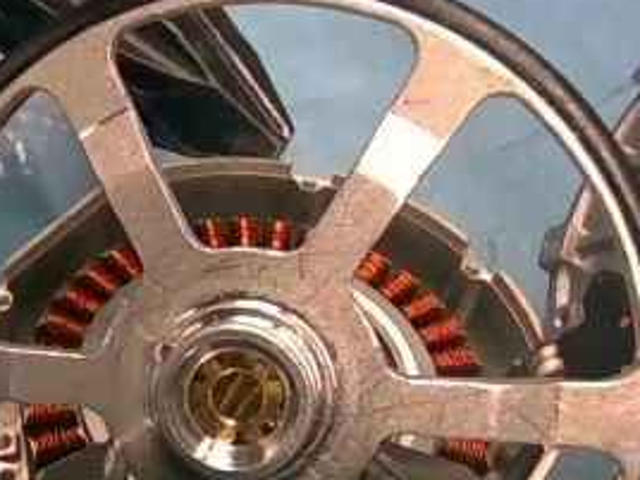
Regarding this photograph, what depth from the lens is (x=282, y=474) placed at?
9.3cm

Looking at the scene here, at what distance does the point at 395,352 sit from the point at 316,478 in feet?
0.157

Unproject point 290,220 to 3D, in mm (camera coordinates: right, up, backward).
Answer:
(-5, 3, -144)

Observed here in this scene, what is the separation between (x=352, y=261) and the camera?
0.098 m

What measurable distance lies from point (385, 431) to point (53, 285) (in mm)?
62

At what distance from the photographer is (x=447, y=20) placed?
101mm

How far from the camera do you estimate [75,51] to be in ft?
0.333

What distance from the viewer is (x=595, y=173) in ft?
0.350

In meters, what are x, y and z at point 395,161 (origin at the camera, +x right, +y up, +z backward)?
(0.007, 0.008, -0.100)

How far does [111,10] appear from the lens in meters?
0.102

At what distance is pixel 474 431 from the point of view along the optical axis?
0.325 feet

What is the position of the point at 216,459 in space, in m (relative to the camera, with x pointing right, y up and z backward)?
(-0.010, -0.022, -0.092)

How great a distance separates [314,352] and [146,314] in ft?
0.057

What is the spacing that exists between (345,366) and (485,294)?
0.205ft

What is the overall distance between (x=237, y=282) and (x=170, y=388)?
0.013 meters

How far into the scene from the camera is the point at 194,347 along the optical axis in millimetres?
94

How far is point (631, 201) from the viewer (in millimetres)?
107
